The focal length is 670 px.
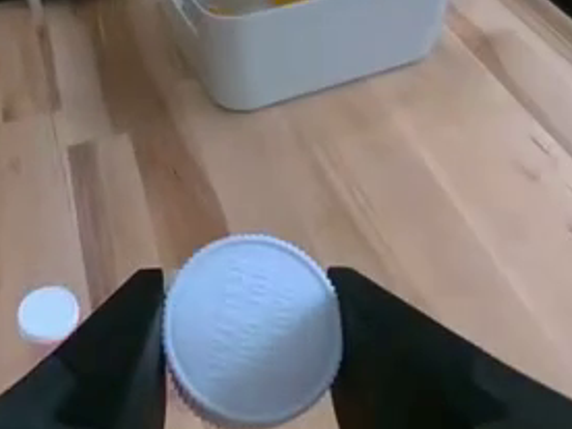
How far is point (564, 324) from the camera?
1.185 feet

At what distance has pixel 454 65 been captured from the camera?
20.04 inches

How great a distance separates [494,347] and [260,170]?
170 mm

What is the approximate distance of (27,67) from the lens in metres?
0.501

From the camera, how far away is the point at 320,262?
38.3cm

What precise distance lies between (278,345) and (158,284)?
20mm

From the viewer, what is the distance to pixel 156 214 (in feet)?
1.322

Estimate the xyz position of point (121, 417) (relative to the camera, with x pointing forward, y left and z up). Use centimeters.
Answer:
(6.2, 1.6, -1.9)

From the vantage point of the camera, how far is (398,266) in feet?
1.255

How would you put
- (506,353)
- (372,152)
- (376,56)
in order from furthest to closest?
1. (376,56)
2. (372,152)
3. (506,353)

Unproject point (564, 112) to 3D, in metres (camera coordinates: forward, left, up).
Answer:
(0.474, -0.183, 0.068)

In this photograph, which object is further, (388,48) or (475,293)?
(388,48)

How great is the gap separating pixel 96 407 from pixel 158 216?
34.5 centimetres

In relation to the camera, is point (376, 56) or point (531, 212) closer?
point (531, 212)

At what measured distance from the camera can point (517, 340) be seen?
354 millimetres

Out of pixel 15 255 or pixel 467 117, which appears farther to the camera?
pixel 467 117

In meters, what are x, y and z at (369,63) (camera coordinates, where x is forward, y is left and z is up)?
(0.487, -0.058, 0.108)

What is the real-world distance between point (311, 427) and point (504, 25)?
14.57 inches

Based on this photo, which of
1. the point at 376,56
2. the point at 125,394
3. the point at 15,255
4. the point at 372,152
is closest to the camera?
the point at 125,394

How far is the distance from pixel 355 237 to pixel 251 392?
30.9 cm

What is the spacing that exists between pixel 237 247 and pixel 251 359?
0.016 meters

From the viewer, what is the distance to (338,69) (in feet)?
1.564

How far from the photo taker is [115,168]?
428 millimetres
